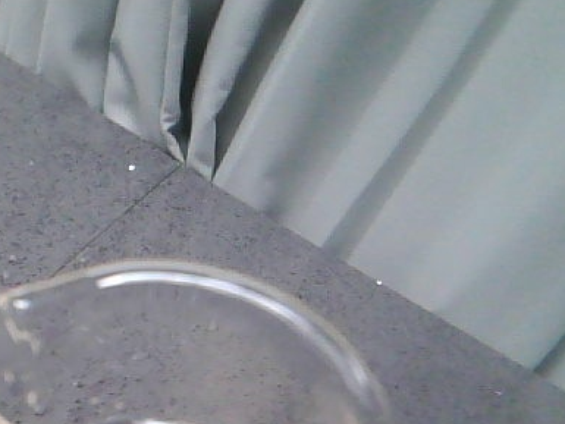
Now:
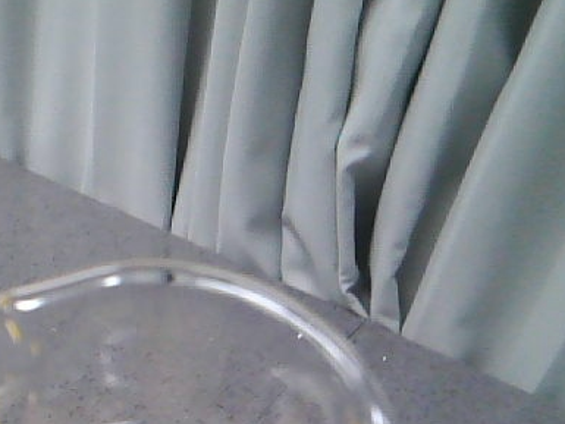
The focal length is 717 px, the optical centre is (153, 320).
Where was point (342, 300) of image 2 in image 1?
[161, 140]
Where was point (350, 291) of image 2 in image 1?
[170, 131]
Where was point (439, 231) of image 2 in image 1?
[262, 76]
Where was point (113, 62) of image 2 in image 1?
out of view
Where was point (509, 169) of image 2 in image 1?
[335, 18]
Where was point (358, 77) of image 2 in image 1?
out of view
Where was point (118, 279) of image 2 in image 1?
moved
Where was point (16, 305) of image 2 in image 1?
moved
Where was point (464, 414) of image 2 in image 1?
[261, 259]
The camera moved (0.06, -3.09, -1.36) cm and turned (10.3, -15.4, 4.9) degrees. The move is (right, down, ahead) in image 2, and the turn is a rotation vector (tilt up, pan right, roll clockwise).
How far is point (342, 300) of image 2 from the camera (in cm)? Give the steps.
In image 1: (161, 140)
Lens distortion: small
Corrected for the turn = (161, 140) rotated by (-10.3, 15.4, -4.9) degrees = (346, 261)
Parallax in y = 261 - 300 = -39 px
Pixels from centre = 261 - 320 = -59 px
Depth = (focal length * move down - pixels from centre * move ahead) / parallax = (717 * (-3.09) - (-59) * (-1.36)) / (-39) = (-2215.53 - 80.24) / (-39) = -2295.77 / (-39) = 58.9 cm
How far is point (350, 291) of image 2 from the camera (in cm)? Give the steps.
In image 1: (170, 131)
Lens distortion: small
Corrected for the turn = (170, 131) rotated by (-10.3, 15.4, -4.9) degrees = (354, 251)
Parallax in y = 251 - 291 = -40 px
Pixels from centre = 251 - 320 = -69 px
Depth = (focal length * move down - pixels from centre * move ahead) / parallax = (717 * (-3.09) - (-69) * (-1.36)) / (-40) = (-2215.53 - 93.84) / (-40) = -2309.37 / (-40) = 57.7 cm
